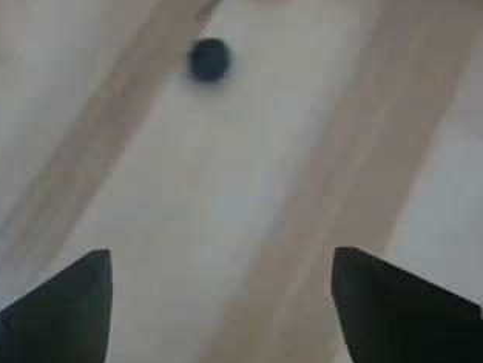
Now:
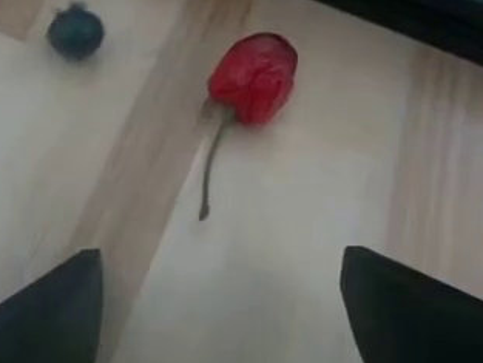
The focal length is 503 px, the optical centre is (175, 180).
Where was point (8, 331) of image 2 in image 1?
on the gripper
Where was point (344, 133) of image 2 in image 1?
out of view
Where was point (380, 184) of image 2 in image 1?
[356, 38]
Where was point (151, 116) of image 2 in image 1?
out of view
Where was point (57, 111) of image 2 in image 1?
out of view
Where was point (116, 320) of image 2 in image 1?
[146, 97]
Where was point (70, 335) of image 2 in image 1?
on the gripper
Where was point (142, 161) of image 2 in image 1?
out of view
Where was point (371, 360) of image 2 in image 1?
on the gripper
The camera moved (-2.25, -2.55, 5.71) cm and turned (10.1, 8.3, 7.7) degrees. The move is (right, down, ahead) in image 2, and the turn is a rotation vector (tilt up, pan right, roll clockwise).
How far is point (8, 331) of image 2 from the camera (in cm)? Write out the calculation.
Same point in image 1: it moves with the camera, so can't triangulate
Depth by eye ≈ 6.8 cm
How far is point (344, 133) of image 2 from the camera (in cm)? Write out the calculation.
Same point in image 1: out of view, so can't triangulate
Depth by eye ≈ 14.0 cm
